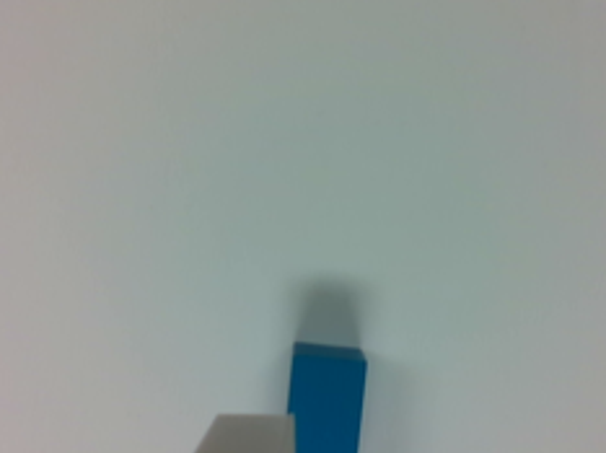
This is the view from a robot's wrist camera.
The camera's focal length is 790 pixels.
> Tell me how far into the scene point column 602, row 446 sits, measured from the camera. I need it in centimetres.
33.0 centimetres.
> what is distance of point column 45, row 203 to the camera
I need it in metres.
0.334 metres.
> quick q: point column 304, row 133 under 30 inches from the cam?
Yes.
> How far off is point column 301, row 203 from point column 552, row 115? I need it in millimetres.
110 millimetres.
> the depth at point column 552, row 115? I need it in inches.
12.8 inches.
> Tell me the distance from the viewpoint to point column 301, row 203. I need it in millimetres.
330 millimetres.
